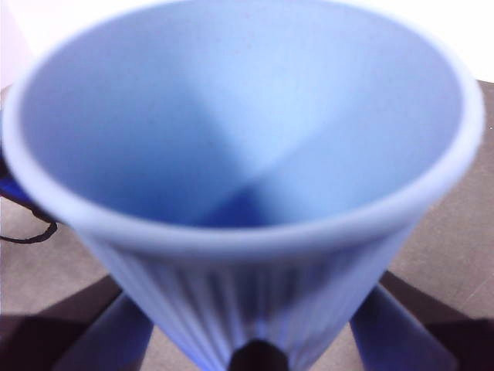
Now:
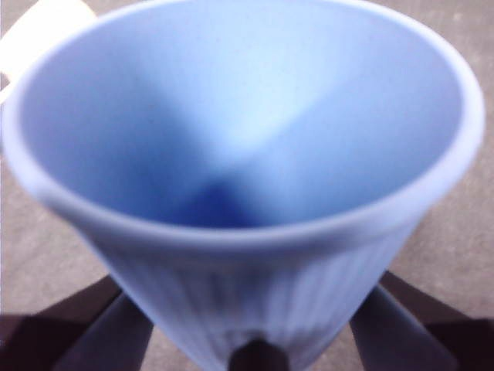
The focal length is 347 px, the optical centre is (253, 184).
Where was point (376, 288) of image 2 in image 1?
on the gripper
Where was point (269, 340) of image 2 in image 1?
on the gripper
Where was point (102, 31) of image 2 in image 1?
moved
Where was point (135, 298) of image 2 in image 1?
on the gripper
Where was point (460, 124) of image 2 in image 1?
on the gripper
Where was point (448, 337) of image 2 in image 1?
on the gripper
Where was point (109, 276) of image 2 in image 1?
on the gripper
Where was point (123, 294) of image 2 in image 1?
on the gripper
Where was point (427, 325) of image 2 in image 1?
on the gripper
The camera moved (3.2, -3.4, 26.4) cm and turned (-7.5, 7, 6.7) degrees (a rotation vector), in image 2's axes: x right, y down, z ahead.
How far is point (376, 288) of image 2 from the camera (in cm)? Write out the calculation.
Match in image 1: it moves with the camera, so can't triangulate
Estimated depth ≈ 9.0 cm
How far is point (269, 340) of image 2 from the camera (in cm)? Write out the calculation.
Match in image 1: it moves with the camera, so can't triangulate
Estimated depth ≈ 6.9 cm
